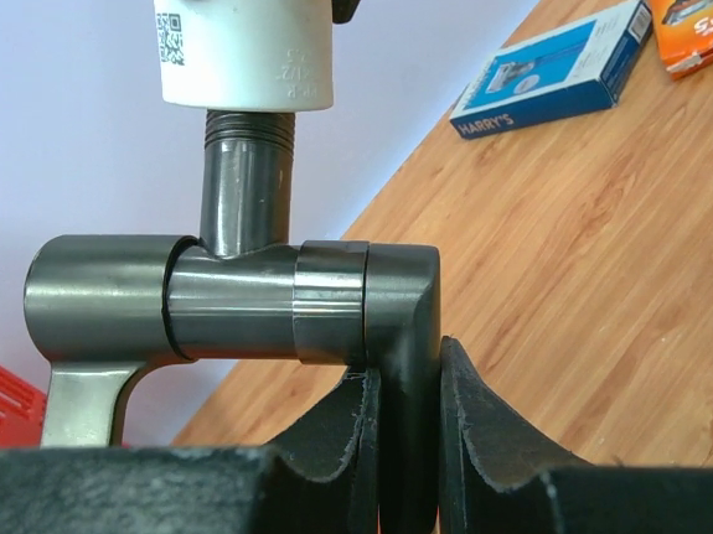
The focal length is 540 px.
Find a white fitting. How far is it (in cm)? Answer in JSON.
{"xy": [253, 35], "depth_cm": 10.1}
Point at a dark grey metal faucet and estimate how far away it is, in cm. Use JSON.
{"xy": [144, 301], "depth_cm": 10.6}
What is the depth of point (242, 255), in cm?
11.0
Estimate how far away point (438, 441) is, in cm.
11.4
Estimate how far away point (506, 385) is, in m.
0.36
